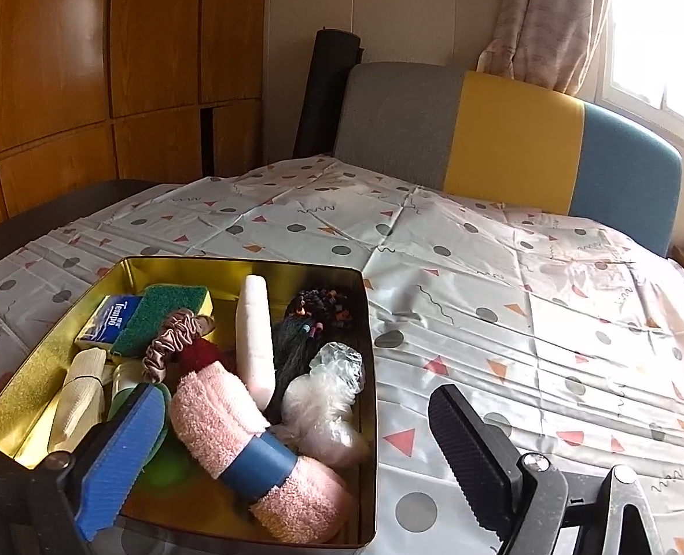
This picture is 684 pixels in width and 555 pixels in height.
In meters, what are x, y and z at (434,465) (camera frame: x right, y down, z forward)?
(0.075, 0.141, 0.238)

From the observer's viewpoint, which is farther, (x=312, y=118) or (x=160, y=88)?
(x=312, y=118)

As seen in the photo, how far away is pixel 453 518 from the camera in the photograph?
0.655ft

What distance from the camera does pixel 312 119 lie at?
117.8 centimetres

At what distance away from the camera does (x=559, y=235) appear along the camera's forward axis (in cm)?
71.0

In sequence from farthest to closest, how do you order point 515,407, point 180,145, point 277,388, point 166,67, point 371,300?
point 180,145
point 166,67
point 371,300
point 515,407
point 277,388

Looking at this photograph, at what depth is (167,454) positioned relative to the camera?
0.213 meters

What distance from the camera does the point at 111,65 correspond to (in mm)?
739

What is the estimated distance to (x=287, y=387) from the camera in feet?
0.816

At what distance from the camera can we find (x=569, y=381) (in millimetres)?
332

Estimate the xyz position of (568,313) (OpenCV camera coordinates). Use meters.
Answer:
(0.342, 0.050, 0.453)

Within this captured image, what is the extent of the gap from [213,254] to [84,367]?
273 mm

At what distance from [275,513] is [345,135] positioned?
1093 mm

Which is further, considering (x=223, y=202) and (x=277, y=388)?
(x=223, y=202)

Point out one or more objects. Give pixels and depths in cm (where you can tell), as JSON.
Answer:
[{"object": "green sponge", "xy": [160, 311]}, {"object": "gold tin box", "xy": [38, 363], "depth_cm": 21.3}, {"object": "white foam bar", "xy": [255, 340], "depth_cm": 23.3}, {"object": "scrunchie", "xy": [177, 346], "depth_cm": 23.9}, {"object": "blue band", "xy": [258, 466]}, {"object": "table", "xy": [530, 322], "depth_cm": 41.9}]

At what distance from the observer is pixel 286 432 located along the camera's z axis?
0.221 meters

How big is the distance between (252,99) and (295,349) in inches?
55.66

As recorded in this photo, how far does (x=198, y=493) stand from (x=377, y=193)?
0.654 metres
